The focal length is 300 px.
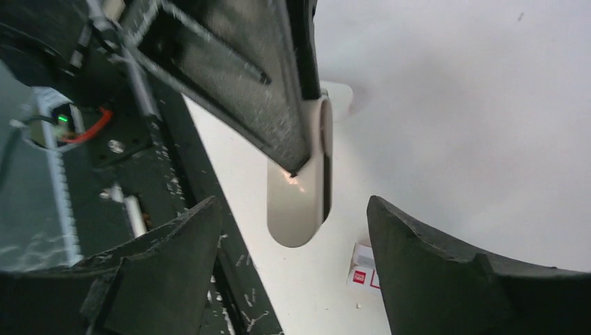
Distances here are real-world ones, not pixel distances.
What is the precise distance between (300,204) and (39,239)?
339 millimetres

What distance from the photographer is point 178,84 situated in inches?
4.65

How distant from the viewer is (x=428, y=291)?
0.082 meters

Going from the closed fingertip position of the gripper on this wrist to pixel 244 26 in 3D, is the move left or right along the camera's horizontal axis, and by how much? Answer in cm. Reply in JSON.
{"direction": "left", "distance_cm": 1.9}

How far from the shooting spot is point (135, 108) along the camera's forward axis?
35.2 centimetres

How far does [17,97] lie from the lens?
0.379m

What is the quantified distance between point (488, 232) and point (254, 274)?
8.79 inches

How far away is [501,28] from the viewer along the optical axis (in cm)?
35.0

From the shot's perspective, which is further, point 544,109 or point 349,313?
point 544,109

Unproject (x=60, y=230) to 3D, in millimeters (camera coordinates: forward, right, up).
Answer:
(313, -252, -66)

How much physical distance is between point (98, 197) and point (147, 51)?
0.268 meters

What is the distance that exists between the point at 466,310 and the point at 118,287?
7.3 cm

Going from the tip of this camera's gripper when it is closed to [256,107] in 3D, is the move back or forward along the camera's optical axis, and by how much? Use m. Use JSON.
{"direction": "back", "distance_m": 0.030}

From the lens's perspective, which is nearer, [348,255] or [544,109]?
[348,255]

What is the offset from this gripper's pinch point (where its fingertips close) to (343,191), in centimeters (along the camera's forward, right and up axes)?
(15.3, 4.7, -0.7)

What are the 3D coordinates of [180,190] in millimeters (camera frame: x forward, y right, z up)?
(318, -125, -24)

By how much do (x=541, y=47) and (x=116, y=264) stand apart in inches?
17.50

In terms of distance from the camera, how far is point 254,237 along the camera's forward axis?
295mm

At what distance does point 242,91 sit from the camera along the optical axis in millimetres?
120

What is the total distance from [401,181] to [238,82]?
0.226 metres

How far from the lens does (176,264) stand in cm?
9.1

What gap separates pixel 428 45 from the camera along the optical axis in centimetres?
35.2

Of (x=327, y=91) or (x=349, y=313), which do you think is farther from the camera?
(x=327, y=91)

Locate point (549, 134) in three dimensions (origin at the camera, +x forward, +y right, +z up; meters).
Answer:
(0.301, 0.255, 0.034)

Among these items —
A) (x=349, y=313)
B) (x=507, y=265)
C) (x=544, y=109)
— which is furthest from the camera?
(x=544, y=109)

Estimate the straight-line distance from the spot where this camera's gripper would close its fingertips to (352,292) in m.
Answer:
0.162

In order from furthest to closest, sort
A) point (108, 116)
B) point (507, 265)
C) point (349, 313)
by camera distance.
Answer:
point (108, 116) → point (349, 313) → point (507, 265)
